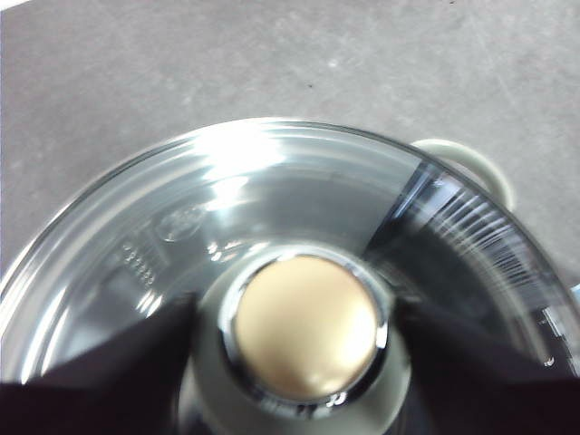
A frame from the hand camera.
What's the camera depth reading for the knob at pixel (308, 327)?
113 mm.
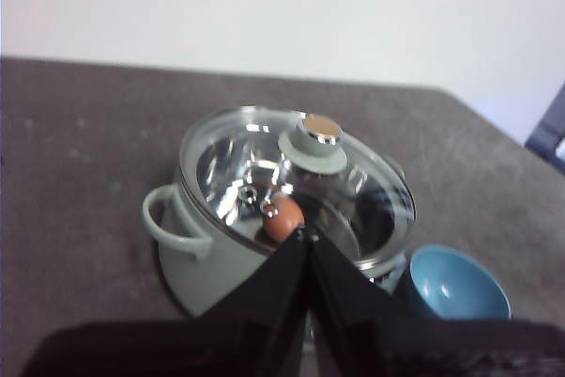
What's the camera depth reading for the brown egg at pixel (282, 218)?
451 mm.
